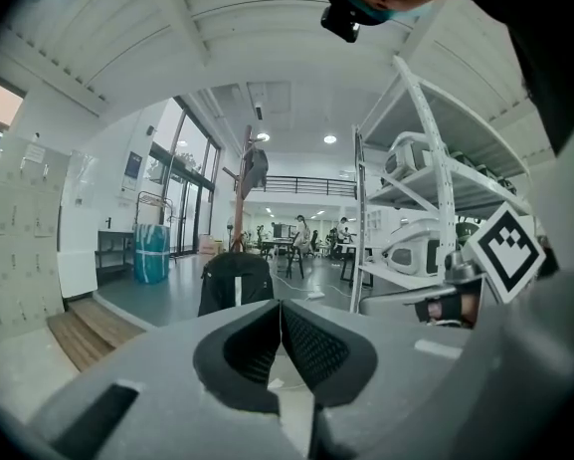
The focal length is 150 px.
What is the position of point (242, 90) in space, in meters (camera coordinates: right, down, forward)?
(-1.322, -4.287, 3.469)

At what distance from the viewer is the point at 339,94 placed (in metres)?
3.54

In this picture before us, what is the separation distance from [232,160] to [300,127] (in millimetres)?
3479

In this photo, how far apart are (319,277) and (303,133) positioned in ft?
18.36

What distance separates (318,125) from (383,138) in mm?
5472

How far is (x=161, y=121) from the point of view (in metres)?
2.48

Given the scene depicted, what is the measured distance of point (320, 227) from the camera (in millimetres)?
6120

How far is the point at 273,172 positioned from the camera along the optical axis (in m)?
6.81

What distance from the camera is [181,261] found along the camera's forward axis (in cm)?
339.7

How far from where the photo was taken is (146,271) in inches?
67.98

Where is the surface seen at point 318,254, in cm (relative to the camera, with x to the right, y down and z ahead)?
(121.3, 92.9, 563.9)

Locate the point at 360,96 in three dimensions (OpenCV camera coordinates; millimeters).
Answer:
(2317, -4102, 3456)

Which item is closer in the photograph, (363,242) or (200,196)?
(363,242)

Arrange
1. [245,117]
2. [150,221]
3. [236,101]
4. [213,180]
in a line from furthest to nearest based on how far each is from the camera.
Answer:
[213,180] → [245,117] → [236,101] → [150,221]

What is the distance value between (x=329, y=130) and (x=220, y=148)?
15.528 feet

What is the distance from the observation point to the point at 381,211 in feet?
16.05

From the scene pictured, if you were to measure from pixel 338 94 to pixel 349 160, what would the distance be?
10.859 feet

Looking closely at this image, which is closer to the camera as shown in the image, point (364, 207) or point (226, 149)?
point (364, 207)

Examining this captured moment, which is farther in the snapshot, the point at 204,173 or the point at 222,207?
the point at 222,207

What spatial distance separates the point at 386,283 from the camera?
8.999ft

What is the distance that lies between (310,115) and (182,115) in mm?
4237

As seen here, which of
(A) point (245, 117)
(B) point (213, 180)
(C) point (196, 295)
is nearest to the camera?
(C) point (196, 295)

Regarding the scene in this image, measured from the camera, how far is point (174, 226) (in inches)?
144.05
